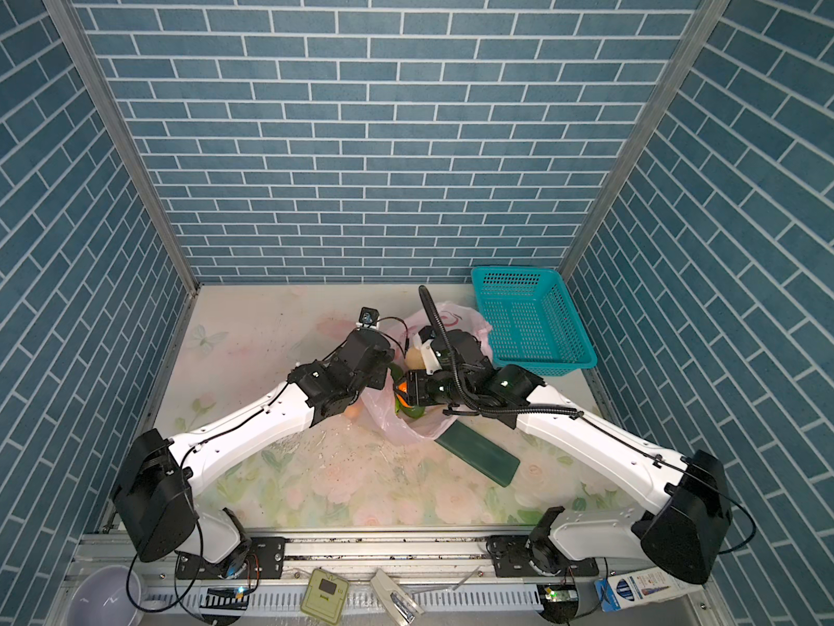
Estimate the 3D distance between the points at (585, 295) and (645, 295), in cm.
24.4
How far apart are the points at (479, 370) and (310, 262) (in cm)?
75.6
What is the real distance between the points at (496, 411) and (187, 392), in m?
0.784
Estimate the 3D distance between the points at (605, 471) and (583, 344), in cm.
58.7
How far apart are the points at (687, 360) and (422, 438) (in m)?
0.564
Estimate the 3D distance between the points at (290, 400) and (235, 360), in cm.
59.0
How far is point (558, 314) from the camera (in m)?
1.103
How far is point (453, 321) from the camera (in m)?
0.882
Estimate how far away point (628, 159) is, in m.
0.931
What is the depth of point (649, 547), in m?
0.450
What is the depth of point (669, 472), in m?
0.430
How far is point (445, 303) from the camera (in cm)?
84.1
